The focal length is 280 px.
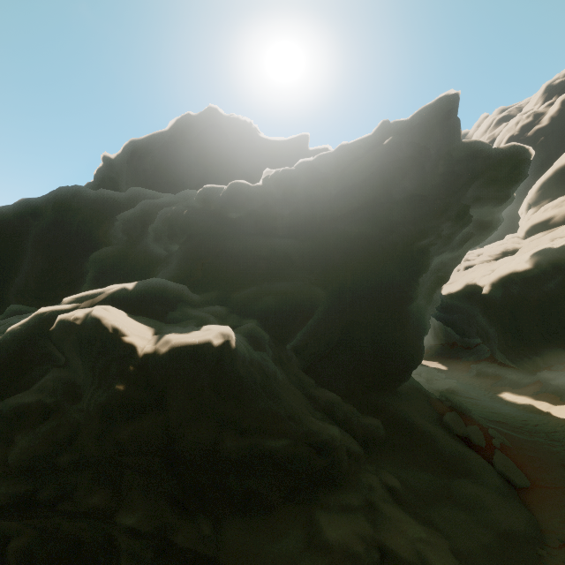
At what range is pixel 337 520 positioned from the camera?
7.32m

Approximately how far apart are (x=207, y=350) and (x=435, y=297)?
19.4 meters

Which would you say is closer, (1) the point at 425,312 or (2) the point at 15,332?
(2) the point at 15,332

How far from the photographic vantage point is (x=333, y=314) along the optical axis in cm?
1397

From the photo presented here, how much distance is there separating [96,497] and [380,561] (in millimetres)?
6529

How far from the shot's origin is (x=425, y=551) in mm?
6684

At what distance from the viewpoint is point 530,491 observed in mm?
10250

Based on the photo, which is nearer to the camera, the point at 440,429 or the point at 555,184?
the point at 440,429

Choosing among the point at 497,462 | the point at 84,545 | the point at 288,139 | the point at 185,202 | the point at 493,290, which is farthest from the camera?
the point at 288,139

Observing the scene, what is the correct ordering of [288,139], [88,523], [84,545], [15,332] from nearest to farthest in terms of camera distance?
[88,523] → [84,545] → [15,332] → [288,139]

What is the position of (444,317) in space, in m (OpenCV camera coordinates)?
(24.12, 5.19, 42.06)

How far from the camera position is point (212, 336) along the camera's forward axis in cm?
714

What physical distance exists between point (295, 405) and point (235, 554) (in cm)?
364

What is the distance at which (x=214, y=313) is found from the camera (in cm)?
1126

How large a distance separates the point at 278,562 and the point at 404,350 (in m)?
9.52

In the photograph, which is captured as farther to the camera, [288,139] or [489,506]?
[288,139]

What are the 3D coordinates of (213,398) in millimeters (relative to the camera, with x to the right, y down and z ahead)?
(-1687, 2827, 6879)

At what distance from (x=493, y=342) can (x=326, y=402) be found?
91.2 ft

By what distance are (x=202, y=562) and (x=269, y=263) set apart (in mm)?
11409

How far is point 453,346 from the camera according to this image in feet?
148

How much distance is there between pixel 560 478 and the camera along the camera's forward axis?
36.6 ft

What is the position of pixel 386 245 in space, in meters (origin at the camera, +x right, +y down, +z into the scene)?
(5.66, -2.00, 15.41)

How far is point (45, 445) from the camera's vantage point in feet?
21.4
